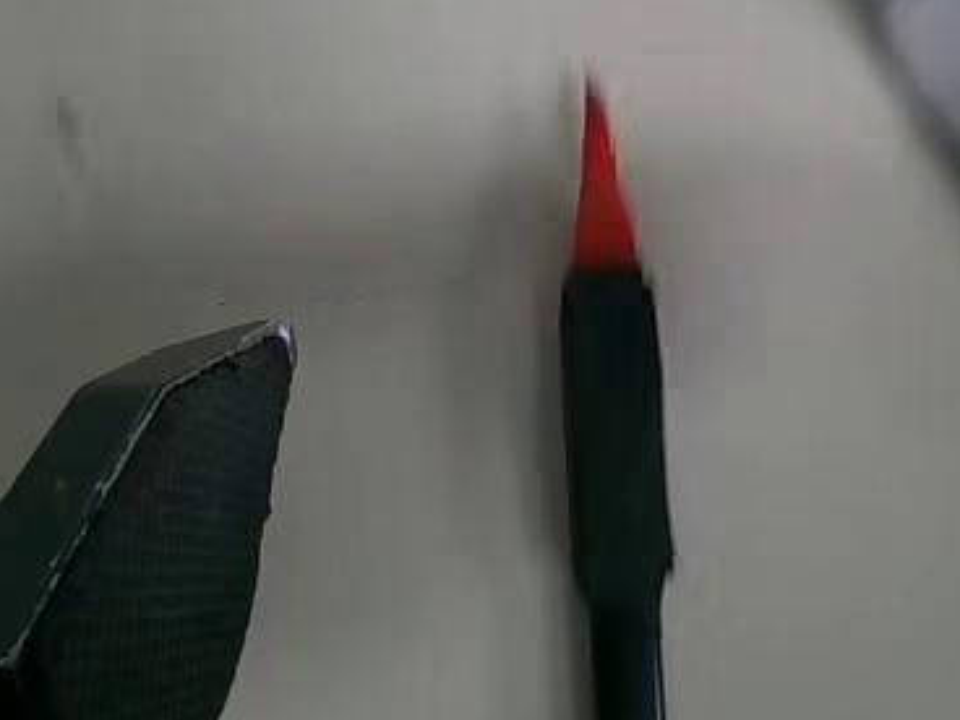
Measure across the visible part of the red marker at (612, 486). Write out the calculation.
Physical span: about 1.3 cm
Endpoints: (570, 489), (664, 484)
Span in pixels = sqrt((664 - 570)^2 + (489 - 484)^2) = 94 px
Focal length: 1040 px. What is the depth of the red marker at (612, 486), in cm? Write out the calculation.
Depth = focal length * physical span / span in pixels = 1040 * 1.3 / 94 = 14.4 cm
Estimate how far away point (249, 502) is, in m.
0.091
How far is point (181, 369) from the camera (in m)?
0.080
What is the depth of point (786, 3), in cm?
17.0
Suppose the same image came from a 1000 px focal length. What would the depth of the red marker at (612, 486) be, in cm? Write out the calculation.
Depth = focal length * physical span / span in pixels = 1000 * 1.3 / 94 = 13.8 cm
